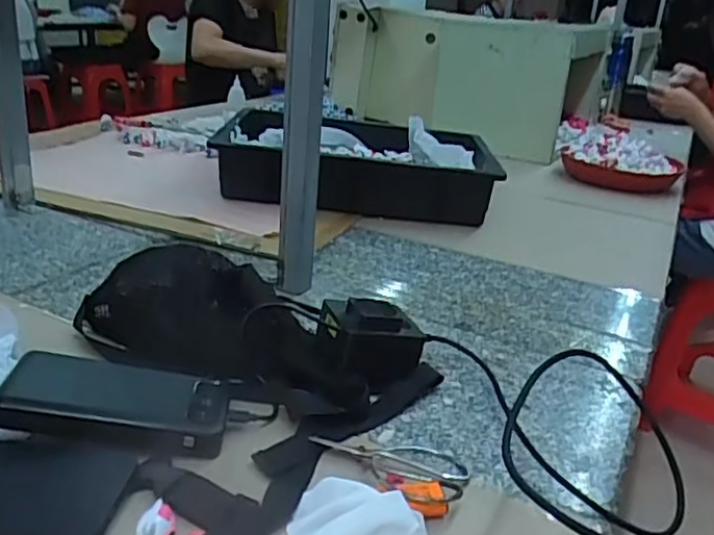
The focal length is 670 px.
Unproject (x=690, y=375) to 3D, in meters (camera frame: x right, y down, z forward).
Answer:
(1.098, 0.355, 2.192)

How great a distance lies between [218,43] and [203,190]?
121.4 centimetres

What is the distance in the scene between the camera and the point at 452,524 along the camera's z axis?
0.434 metres

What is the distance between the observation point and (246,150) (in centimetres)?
100.0

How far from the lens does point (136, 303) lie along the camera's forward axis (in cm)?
64.6

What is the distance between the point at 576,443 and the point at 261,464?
9.96 inches

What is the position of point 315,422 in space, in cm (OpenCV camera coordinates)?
(-3.1, 11.6, 50.0)

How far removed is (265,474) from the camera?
0.460 meters

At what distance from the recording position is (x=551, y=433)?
54.7 centimetres

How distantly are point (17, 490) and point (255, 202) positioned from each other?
669mm

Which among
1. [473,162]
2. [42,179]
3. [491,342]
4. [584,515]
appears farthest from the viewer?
[42,179]

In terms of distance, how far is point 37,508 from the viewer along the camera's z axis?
41.3 cm

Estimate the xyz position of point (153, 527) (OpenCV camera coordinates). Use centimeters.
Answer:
(-11.9, 15.2, 38.9)

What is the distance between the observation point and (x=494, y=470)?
1.614ft

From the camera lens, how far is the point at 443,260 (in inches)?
36.12

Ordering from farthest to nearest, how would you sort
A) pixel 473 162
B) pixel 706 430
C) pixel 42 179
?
pixel 706 430, pixel 42 179, pixel 473 162

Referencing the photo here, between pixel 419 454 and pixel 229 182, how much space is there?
65.8 cm

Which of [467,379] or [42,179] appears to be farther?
[42,179]

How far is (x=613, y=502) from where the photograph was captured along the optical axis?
470 millimetres

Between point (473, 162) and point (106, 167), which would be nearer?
point (473, 162)

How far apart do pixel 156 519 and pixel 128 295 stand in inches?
11.81

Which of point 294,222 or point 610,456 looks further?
point 294,222
